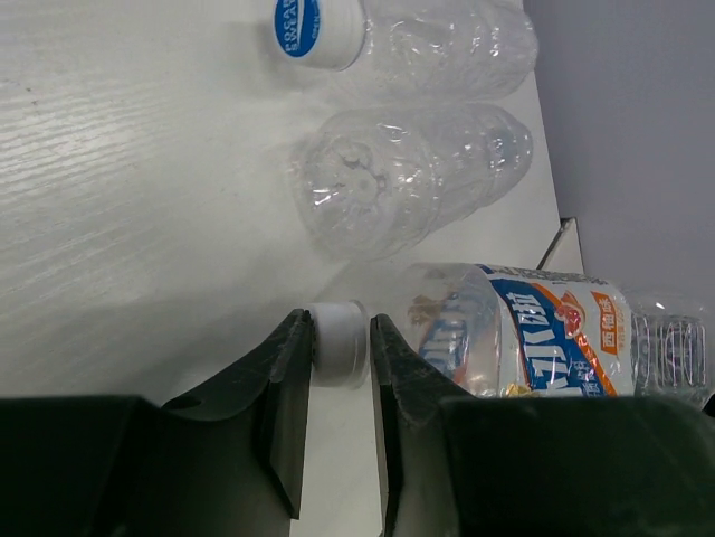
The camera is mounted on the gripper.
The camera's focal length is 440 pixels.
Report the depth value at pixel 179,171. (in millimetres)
155
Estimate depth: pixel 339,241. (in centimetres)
21.8
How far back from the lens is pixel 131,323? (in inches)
5.5
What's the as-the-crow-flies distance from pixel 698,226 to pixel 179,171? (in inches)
23.6
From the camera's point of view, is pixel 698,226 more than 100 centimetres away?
No
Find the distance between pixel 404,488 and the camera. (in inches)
2.6
